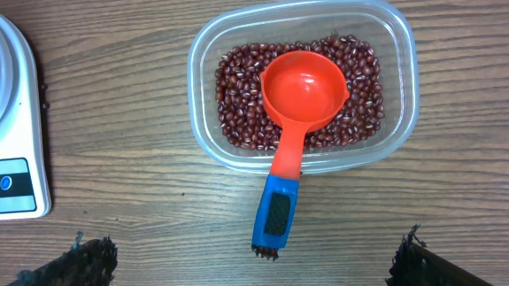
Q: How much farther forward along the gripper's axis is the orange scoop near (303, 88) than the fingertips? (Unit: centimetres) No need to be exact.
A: Around 16 centimetres to go.
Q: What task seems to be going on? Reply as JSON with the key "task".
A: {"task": "scooping and weighing beans"}
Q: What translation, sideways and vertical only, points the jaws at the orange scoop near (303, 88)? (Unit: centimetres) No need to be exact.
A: Shift it 4 centimetres to the right and 2 centimetres up.
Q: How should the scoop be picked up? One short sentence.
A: Grip it by the blue part of the handle and keep the bowl level.
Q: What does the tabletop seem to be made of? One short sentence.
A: It seems to be made of wood.
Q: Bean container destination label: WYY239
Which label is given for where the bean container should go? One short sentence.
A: The bean container should go to WYY239.
